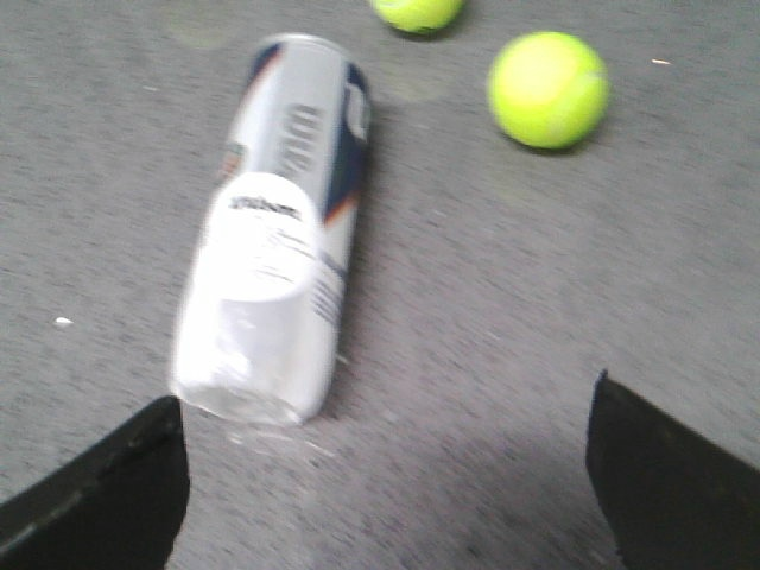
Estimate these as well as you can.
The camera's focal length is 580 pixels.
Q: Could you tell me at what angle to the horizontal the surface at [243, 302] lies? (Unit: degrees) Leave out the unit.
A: 12
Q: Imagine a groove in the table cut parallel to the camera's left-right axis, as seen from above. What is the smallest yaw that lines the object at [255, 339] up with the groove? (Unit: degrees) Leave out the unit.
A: 84
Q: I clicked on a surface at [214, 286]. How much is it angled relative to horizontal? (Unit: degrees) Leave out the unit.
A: 17
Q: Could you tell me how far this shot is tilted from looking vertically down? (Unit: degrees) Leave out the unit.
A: 29
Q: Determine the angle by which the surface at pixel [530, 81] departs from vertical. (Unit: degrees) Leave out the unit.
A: 50
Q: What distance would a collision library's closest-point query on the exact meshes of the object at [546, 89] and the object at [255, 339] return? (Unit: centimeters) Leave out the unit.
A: 7.3
